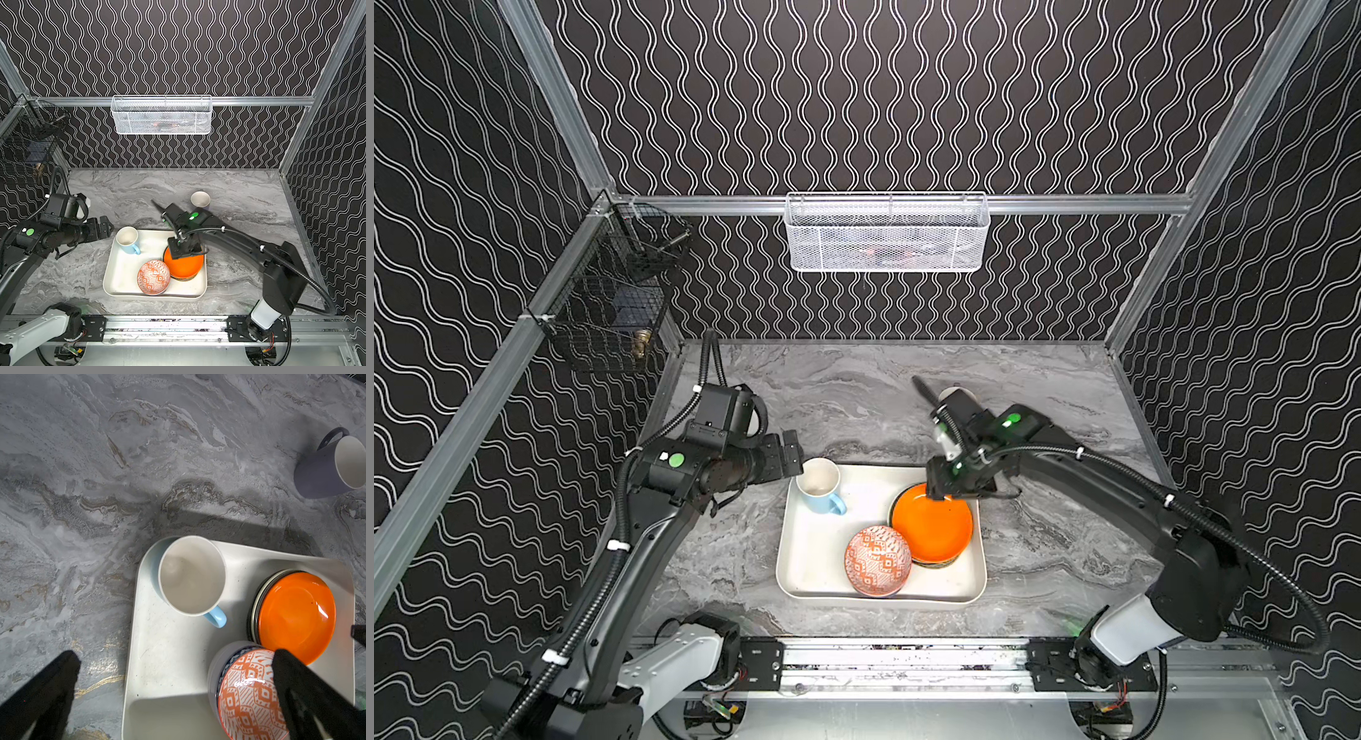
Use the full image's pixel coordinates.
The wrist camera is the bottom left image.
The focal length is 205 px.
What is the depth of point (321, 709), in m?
0.061
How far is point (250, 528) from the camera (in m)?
0.382
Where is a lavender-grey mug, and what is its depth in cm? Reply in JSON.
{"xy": [328, 465], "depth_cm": 35.1}
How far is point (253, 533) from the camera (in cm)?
38.4
